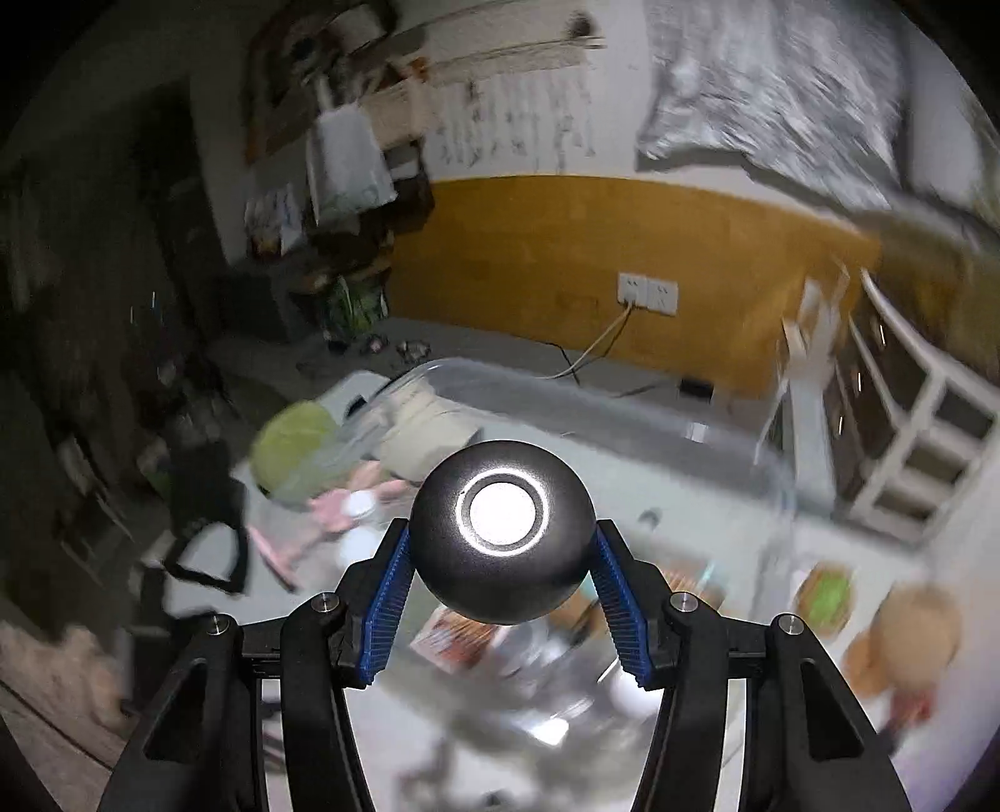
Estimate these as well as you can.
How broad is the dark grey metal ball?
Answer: 49mm
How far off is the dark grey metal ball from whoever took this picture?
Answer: 97mm
